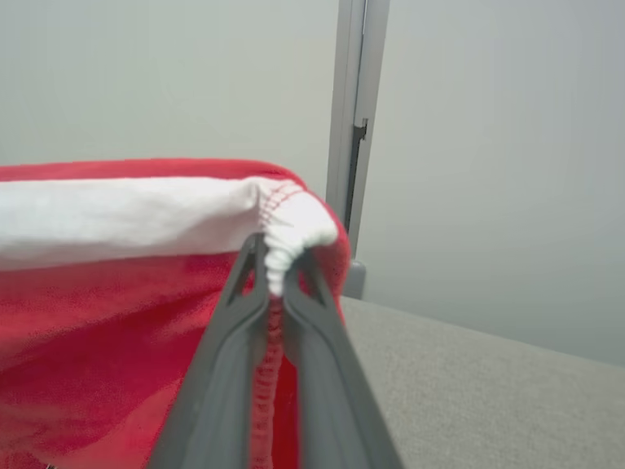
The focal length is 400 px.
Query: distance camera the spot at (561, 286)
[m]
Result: Close to 0.636 meters.
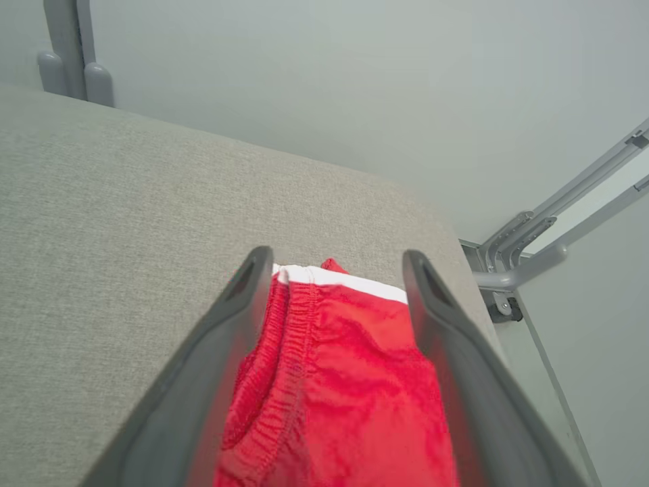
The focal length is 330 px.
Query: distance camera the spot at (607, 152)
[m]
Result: Close to 0.669 meters.
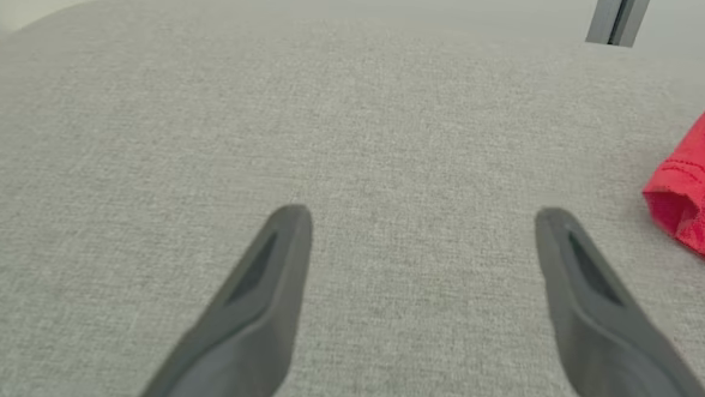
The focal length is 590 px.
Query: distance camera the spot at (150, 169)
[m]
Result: Close to 0.286 meters.
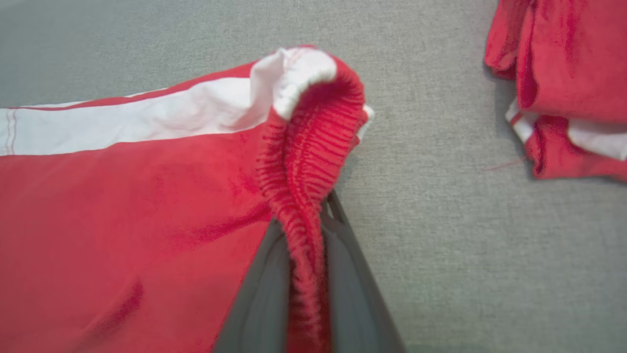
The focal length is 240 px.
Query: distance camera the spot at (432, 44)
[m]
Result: Close to 0.163 meters.
